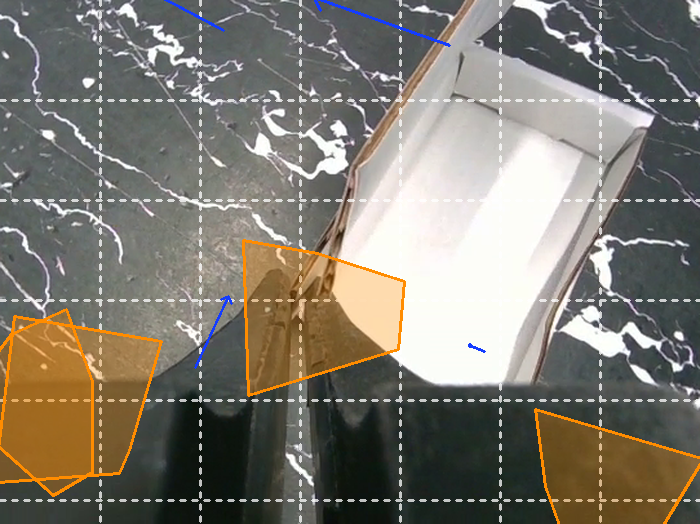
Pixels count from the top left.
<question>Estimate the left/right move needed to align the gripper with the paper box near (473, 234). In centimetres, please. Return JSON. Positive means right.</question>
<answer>{"right_cm": 7.1}</answer>
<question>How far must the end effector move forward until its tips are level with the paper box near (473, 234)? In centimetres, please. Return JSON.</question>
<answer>{"result_cm": 6.0}</answer>
